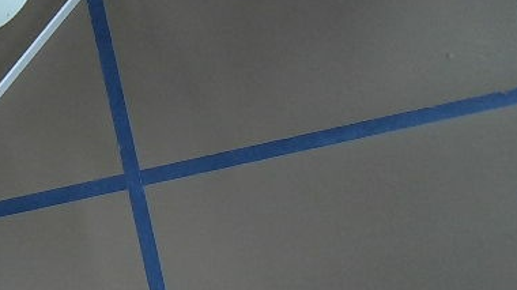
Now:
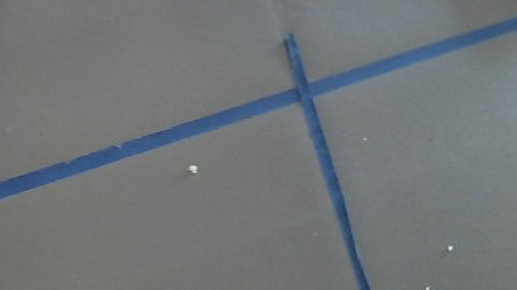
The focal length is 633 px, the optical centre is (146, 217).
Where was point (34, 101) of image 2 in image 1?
[480, 29]
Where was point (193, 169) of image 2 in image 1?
out of view
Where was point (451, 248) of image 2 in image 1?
out of view
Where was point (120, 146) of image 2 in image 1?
out of view
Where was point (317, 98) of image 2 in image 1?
out of view
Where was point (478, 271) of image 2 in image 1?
out of view
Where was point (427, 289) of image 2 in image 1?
out of view
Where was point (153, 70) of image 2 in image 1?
out of view
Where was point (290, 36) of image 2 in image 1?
out of view
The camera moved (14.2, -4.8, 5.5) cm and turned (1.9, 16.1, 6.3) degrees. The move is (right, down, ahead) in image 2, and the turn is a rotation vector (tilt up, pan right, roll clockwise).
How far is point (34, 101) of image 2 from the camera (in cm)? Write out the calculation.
In image 1: (480, 29)
Lens distortion: small
Without the rotation = (480, 29) rotated by (-1.9, -16.1, -6.3) degrees = (257, 45)
Disparity in x = 257 − 34 = 223 px
Pixels from centre = 257 − 146 = 111 px
Depth = (focal length × move right − pixels from centre × move ahead) ÷ disparity = (633 × 14.2 − 111 × 5.5) ÷ 223 = (8988.6 − 610.5) ÷ 223 = 8378.1 ÷ 223 = 37.6 cm
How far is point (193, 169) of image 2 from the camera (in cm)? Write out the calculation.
In image 1: out of view, so can't triangulate
Depth by eye ≈ 40.0 cm
